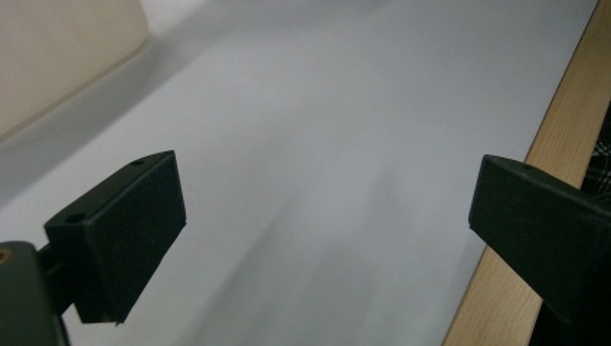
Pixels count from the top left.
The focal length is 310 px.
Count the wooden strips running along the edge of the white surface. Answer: There is one wooden strip.
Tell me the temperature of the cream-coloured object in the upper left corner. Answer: I can't tell its temperature from the photo.
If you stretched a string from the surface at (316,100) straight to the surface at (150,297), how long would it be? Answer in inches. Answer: About 5.1 inches, straight-line.
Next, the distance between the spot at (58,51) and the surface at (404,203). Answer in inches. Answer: Close to 7.5 inches.
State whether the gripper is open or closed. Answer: The gripper is open.
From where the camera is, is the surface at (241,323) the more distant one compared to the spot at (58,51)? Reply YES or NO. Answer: NO
